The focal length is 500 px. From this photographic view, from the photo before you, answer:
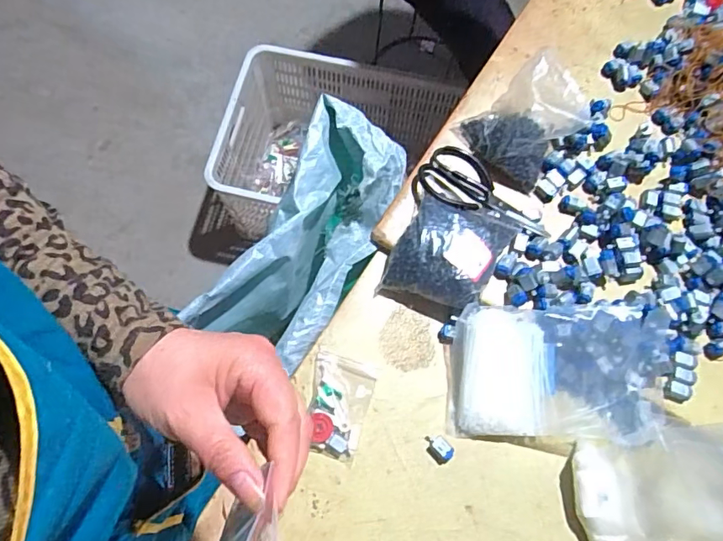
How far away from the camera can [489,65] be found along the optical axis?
766mm

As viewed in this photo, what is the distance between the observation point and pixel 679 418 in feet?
1.980

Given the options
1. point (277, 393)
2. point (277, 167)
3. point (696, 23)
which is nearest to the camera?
point (277, 393)

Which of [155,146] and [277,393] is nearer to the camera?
[277,393]

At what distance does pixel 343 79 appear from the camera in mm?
1296

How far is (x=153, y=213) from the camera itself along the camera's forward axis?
146.9 cm

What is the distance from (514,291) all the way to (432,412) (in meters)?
0.182

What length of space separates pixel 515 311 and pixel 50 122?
1547 mm

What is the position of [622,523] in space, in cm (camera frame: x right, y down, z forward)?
(28.7, 27.8, 55.0)

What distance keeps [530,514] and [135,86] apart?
1.602 meters

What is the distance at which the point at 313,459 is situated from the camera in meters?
0.598

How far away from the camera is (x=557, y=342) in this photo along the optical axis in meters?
0.602

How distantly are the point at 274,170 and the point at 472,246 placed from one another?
0.916m

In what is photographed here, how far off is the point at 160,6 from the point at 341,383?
5.193ft

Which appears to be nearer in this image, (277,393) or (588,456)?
(277,393)

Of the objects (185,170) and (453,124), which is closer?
(453,124)

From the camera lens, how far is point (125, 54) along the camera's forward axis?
1.602 meters

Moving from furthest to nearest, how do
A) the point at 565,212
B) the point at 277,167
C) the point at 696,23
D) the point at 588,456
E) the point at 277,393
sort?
the point at 277,167, the point at 696,23, the point at 565,212, the point at 588,456, the point at 277,393

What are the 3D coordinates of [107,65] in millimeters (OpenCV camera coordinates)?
(-806, -649, 1589)

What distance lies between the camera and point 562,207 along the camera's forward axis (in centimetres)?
68.7

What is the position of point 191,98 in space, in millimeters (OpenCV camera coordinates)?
(-525, -530, 1546)

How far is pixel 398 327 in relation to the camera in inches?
25.56

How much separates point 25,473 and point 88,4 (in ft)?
6.194
